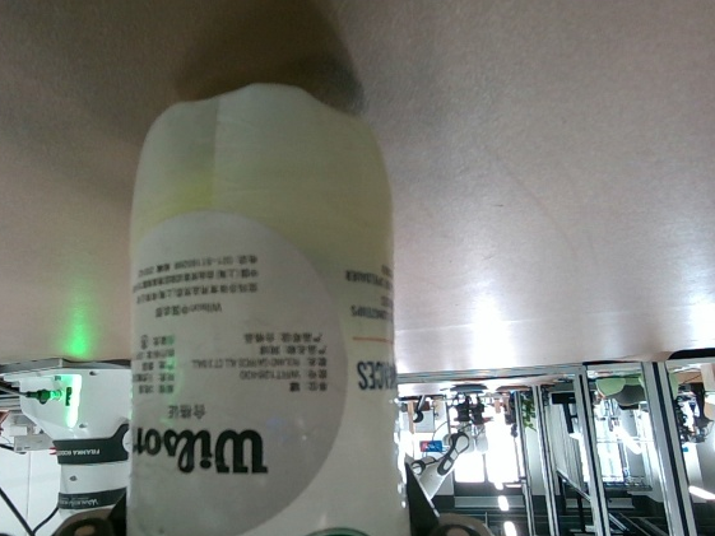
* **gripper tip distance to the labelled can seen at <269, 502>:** 7.1 cm
